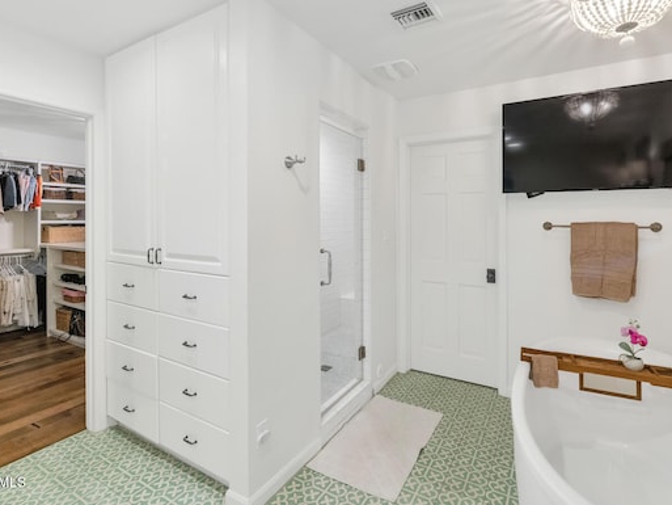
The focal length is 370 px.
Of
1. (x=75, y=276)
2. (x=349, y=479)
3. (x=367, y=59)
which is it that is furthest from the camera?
(x=75, y=276)

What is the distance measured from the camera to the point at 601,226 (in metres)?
2.36

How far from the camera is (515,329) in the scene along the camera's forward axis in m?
2.75

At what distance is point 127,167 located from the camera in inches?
90.1

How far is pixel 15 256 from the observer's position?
4.80 m

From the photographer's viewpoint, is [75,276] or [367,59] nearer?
[367,59]

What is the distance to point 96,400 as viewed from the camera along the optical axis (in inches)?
97.5

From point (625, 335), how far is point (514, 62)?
5.88 ft

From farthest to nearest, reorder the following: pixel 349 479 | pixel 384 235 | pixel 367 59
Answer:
pixel 384 235
pixel 367 59
pixel 349 479

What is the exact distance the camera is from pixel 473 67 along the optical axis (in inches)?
96.3

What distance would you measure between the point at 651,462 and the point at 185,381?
241 cm

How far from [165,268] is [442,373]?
2.37m

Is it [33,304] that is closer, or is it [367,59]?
[367,59]

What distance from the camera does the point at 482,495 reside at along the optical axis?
180cm

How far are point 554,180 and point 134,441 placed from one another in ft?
10.6

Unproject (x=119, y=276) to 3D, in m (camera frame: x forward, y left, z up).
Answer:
(2.39, 1.33, -0.15)

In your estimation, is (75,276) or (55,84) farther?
(75,276)

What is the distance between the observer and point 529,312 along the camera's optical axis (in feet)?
8.84

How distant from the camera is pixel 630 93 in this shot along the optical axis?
2.19 m

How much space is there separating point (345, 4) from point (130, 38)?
1.27 m

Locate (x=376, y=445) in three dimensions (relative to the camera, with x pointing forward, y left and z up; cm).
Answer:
(228, -26, -119)

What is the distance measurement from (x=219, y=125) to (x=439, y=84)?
179 cm

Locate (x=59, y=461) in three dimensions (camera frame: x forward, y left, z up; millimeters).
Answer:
(2199, 1553, -1178)
